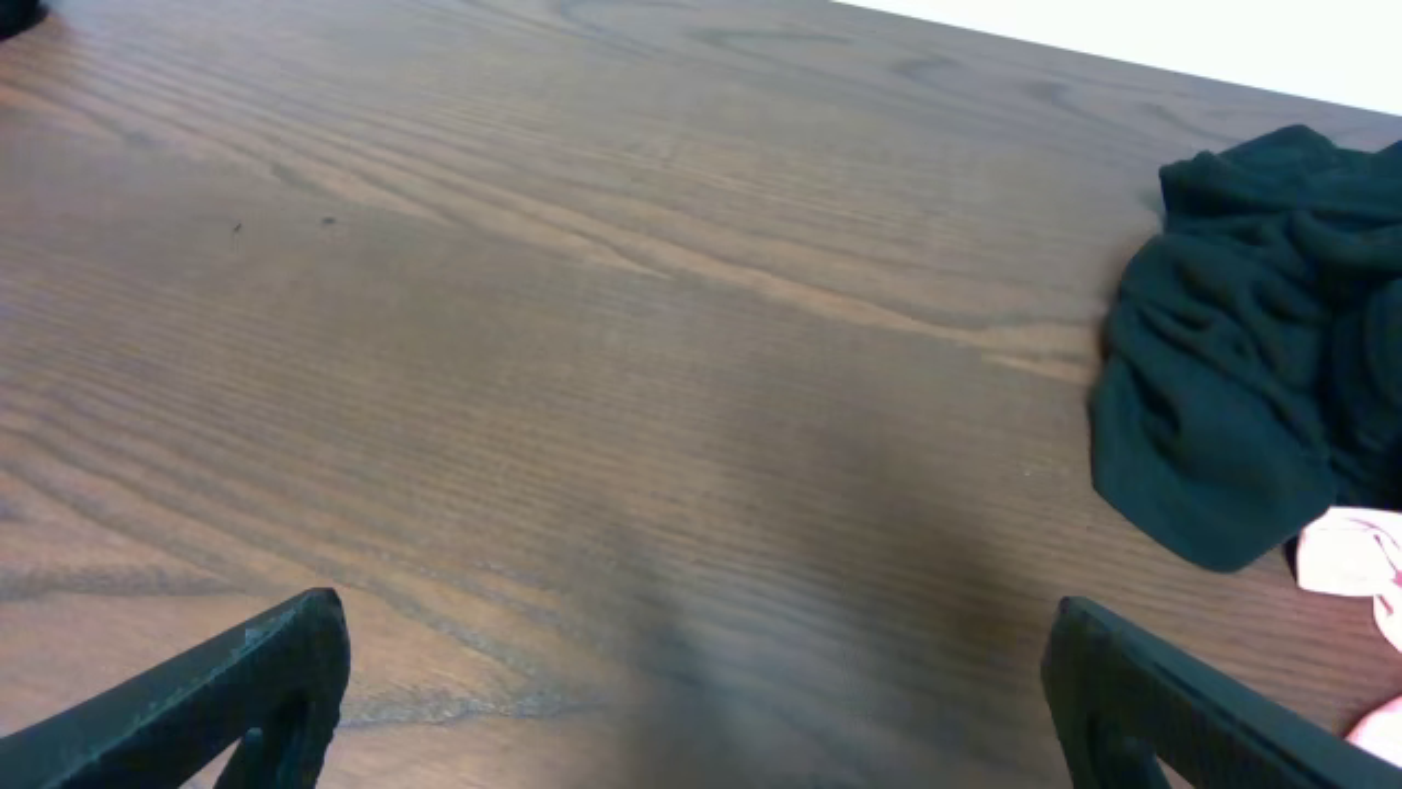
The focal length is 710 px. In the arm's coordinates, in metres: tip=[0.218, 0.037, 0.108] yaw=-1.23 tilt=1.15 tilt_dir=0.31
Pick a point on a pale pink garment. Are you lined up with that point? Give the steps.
Pale pink garment: at (1348, 551)
Spot straight below the gripper: below the image
Offset right in the image ≈ 0.227 m
Offset up in the image ≈ 0.082 m
Image right, in the arm's axes = (cos(yaw), sin(yaw)) = (cos(-1.23), sin(-1.23)) = (0.334, -0.942)
Image up, in the arm's axes = (-sin(yaw), cos(yaw)) = (0.942, 0.334)
Move = offset right × image right + offset up × image up = 0.227 × (0.334, -0.942) + 0.082 × (0.942, 0.334) = (0.153, -0.186) m
Goal = tip + move = (0.218, 0.037) + (0.153, -0.186) = (0.371, -0.149) m
Length of the move = √(0.153² + (-0.186)²) = 0.241 m
Lined up (within 0.02 m)? 0.241 ≥ 0.02, so no
